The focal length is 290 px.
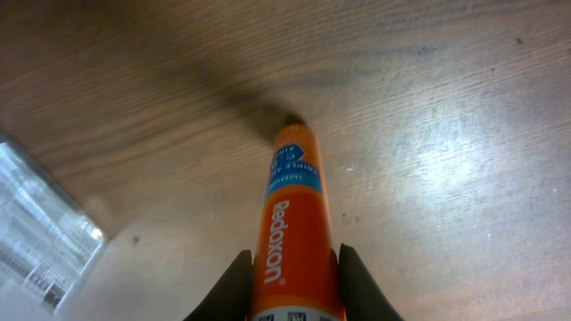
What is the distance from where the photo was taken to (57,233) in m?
0.183

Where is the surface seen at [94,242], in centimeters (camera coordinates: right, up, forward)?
(-13.6, -6.0, 20.7)

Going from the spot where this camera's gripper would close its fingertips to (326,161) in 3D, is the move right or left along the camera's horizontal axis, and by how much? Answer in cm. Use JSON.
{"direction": "right", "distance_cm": 3.0}

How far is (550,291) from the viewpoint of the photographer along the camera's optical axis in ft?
0.882

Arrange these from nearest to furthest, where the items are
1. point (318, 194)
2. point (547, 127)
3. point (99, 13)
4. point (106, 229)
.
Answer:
point (318, 194) < point (99, 13) < point (547, 127) < point (106, 229)

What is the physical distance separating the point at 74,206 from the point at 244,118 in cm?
13.9

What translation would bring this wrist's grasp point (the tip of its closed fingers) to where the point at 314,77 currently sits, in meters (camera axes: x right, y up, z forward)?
(0.019, 0.083, 0.074)

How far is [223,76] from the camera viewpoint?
0.168 meters

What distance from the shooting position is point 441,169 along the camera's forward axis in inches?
7.93

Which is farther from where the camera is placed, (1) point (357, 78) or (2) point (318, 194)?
(1) point (357, 78)

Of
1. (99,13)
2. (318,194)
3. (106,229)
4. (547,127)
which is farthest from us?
(106,229)

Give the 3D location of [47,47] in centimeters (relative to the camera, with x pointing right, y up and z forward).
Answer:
(-13.0, 6.2, 15.9)

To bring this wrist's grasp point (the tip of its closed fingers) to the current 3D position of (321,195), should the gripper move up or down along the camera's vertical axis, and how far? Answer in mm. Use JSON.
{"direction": "up", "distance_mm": 21}

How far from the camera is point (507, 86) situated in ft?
0.566

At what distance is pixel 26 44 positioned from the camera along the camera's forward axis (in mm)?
158

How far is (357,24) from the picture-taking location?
0.508 ft

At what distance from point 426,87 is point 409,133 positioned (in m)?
0.030

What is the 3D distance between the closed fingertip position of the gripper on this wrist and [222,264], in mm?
169

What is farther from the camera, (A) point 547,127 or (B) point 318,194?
(A) point 547,127

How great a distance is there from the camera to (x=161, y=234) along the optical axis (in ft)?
0.752

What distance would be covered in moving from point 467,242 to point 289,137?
0.612ft

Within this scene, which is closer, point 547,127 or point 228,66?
point 228,66

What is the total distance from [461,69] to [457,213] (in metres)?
0.112

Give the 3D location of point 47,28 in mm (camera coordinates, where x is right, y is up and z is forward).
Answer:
(-127, 70, 154)

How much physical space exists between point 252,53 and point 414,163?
0.426ft

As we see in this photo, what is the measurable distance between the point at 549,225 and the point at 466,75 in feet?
0.515

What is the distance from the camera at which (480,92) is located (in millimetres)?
174
